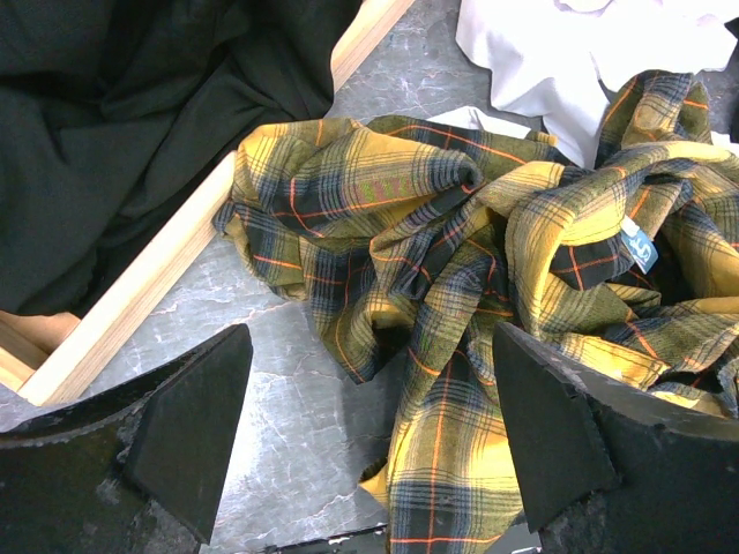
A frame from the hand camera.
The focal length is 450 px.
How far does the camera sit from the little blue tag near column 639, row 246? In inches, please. about 10.4 inches
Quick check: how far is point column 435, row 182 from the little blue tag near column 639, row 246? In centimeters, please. about 12.8 centimeters
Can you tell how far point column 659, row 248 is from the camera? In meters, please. about 0.304 meters
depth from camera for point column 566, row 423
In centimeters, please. about 9.2 centimeters
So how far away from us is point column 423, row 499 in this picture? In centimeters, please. about 30.1 centimeters
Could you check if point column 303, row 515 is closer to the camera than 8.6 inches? no
